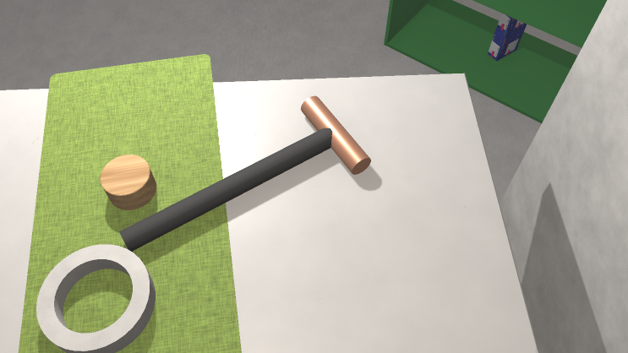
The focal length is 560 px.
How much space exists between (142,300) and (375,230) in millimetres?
251

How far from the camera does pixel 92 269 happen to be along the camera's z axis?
23.00 inches

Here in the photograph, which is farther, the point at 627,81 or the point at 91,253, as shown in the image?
the point at 627,81

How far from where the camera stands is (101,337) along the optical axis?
52.6cm

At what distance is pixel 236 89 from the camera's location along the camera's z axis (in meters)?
0.727

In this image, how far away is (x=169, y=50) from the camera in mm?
1812

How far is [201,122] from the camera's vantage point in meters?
0.697

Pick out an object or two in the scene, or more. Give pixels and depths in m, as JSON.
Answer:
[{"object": "hammer", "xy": [254, 175], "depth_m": 0.626}, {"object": "cylinder", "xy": [128, 181], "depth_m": 0.611}]

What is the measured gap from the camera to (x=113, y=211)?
0.628 m

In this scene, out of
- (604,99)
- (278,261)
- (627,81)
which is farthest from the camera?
(604,99)

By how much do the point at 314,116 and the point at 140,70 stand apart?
0.832 feet

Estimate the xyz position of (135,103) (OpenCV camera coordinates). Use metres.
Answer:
(-0.228, -0.094, 0.715)

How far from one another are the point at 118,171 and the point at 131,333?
181mm

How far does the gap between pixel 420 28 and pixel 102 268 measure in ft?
4.919

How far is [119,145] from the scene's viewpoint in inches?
26.69

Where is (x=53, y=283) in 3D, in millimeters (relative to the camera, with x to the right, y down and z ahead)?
(-258, 106, 555)

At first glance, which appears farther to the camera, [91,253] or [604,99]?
[604,99]

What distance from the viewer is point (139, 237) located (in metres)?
0.586
